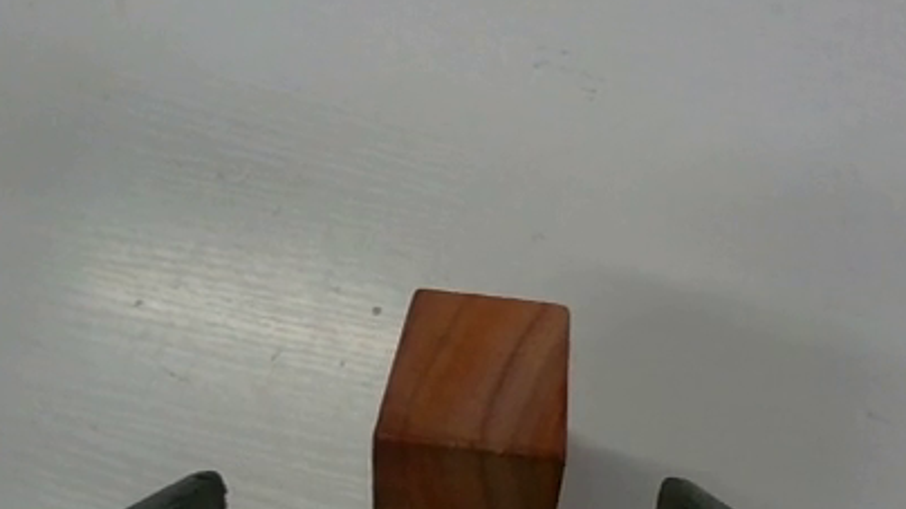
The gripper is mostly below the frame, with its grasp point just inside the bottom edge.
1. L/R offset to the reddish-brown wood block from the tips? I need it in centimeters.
0.5 cm right
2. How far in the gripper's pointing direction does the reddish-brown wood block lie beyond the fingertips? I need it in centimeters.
0.6 cm
